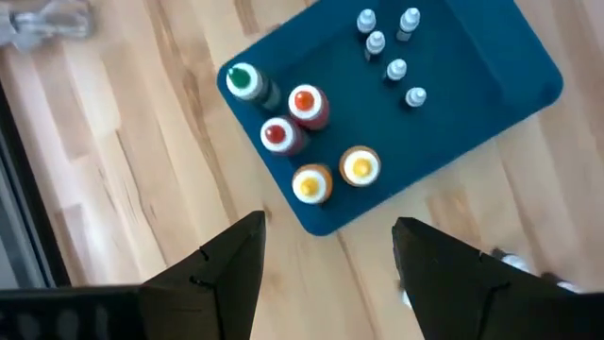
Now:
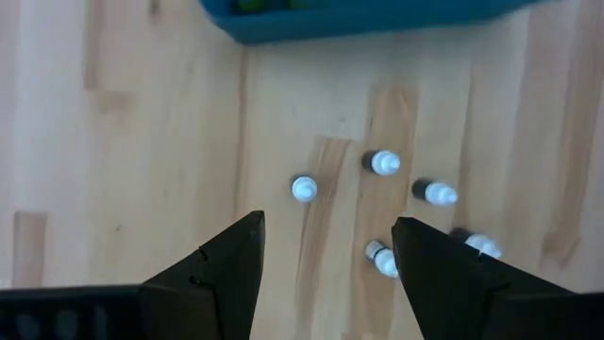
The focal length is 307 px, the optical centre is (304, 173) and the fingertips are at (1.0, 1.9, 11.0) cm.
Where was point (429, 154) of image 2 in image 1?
[492, 227]
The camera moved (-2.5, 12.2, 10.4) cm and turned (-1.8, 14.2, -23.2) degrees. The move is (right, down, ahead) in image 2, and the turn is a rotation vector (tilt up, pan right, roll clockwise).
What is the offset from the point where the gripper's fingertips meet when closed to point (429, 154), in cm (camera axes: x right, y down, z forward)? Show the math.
In image 1: (492, 227)
Lens distortion: small
With the camera's turn undone = (492, 227) rotated by (1.8, -14.2, 23.2) degrees = (371, 261)
Shift in y = 261 - 154 = 107 px
Pixels from centre = 261 - 173 = 88 px
Depth = (focal length · move down - pixels from centre · move ahead) / shift = (307 · 12.2 - 88 · 10.4) / 107 = (3745.4 - 915.2) / 107 = 2830.2 / 107 = 26.5 cm
Right of the camera = (x - centre x) · depth / focal length = (429 - 304) · 26.5 / 307 = 10.8 cm
Down from the camera = (y - centre y) · depth / focal length = (154 - 173) · 26.5 / 307 = -1.6 cm
From the fingertips = (right, down, depth) - fingertips = (10.8, -1.6, 26.5) - (1.0, 1.9, 11.0) = (9.8, -3.5, 15.5) cm
Would the fingertips close on that exact spot? no
